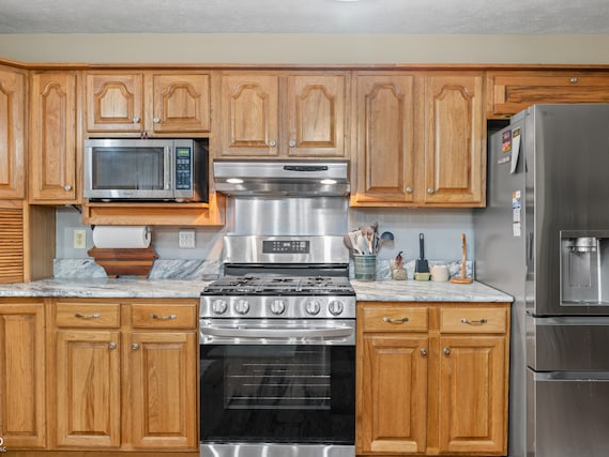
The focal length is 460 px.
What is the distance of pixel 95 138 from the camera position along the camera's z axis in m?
2.68

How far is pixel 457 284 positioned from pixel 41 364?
2325 mm

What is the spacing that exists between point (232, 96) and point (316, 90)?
0.48 m

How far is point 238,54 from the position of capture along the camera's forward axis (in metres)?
2.97

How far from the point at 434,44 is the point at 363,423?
233cm

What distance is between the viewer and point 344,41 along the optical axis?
2940mm

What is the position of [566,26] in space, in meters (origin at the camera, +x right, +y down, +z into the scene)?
(1.61, -1.24, 2.77)

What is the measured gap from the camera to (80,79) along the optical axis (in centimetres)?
266

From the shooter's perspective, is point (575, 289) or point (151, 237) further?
point (151, 237)

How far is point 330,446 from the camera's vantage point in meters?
2.32

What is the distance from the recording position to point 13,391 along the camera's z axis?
7.85 ft

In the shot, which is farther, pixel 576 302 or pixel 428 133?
pixel 428 133

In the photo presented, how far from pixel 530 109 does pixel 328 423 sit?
70.8 inches

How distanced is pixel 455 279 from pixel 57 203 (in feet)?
7.90

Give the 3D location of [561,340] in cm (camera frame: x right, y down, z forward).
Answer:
(115, 50, 202)

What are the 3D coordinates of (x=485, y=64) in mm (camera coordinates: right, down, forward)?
(1022, -925, 2552)

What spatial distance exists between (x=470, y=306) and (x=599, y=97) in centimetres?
142

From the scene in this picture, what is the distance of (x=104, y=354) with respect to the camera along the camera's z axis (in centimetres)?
238

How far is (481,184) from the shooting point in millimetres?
2593

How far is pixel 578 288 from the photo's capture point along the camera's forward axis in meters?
2.05

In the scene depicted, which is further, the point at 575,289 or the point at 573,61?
the point at 573,61
